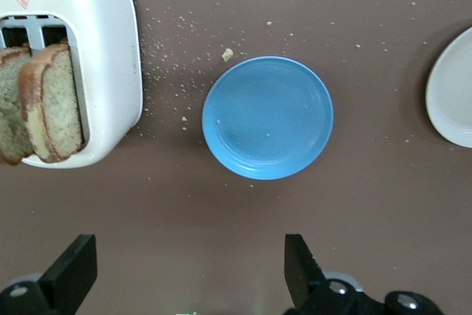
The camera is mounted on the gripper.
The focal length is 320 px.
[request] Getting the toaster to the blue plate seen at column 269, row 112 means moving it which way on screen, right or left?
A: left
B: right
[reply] B
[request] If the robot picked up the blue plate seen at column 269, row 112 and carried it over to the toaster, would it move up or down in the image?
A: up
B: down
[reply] A
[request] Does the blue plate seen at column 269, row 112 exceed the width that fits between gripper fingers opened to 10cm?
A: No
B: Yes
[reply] B
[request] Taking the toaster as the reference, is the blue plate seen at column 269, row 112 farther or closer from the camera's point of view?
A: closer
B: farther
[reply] B
